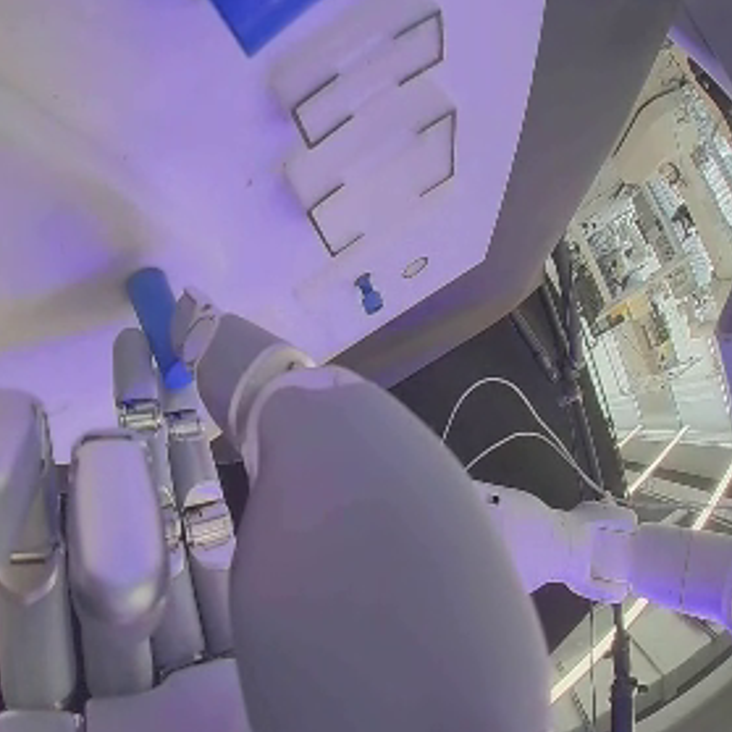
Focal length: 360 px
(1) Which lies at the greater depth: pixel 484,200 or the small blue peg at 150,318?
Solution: pixel 484,200
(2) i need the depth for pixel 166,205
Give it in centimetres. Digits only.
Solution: 11.5
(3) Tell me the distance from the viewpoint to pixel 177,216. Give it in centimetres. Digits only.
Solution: 12.3
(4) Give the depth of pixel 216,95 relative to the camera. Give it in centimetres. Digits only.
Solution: 9.6
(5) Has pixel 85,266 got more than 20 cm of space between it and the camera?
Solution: No.
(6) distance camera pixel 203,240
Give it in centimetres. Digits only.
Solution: 14.2
